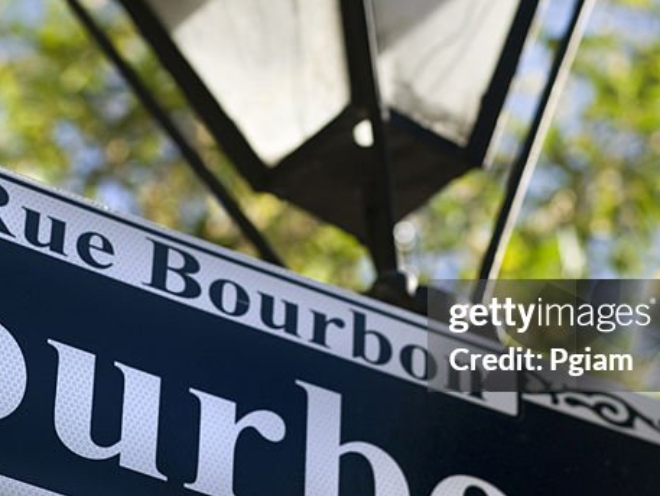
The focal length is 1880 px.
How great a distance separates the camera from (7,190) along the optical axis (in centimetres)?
179

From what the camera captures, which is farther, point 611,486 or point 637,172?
point 637,172

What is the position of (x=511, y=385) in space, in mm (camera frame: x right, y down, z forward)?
(192, 144, 1997)

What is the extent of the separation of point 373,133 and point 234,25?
356 mm

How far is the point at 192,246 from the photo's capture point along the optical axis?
1.87 meters

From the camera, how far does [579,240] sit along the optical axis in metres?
5.91

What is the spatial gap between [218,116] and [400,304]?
527 mm

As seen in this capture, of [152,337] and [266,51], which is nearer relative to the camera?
[152,337]

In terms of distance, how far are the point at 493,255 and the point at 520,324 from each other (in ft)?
0.84

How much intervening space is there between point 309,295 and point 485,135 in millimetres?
736

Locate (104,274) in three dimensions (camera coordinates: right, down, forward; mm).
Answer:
(-216, 25, 1797)

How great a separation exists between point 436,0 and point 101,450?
1.12 metres

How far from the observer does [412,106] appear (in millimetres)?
2554

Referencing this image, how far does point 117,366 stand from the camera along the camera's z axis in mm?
1751

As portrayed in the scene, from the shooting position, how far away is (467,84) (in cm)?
262

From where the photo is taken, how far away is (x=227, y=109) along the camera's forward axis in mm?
2701

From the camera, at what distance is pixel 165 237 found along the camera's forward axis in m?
1.86

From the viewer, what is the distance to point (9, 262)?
5.72 ft

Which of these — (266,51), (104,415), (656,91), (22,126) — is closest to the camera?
(104,415)

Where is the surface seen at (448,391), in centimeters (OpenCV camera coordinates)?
(12, 15, 195)

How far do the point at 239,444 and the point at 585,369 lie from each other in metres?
0.53

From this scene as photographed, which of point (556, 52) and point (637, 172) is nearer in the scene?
point (556, 52)

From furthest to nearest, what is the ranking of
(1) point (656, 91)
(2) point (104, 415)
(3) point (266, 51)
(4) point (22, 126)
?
(4) point (22, 126) > (1) point (656, 91) > (3) point (266, 51) > (2) point (104, 415)
